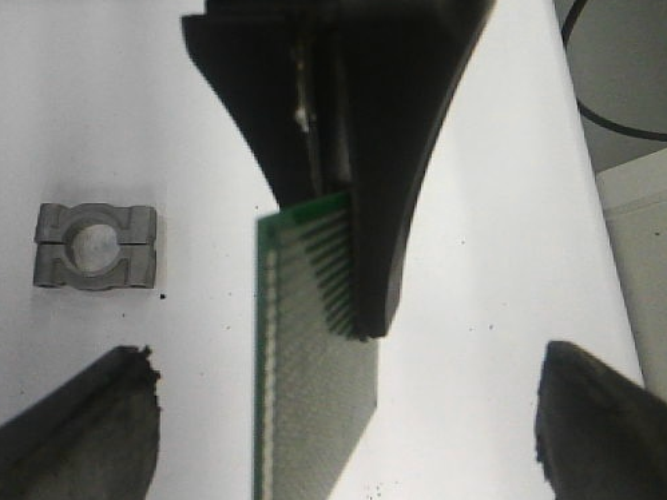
> Depth estimate for the spot at 662,453, please.
76 millimeters
> Of the spot at 548,162 and the spot at 345,133, which sits deeper in the scene?
the spot at 548,162
> what's the real distance the spot at 431,357 to the spot at 26,326
190 millimeters
> I'd like the distance from the camera to the spot at 26,326.
313 millimeters
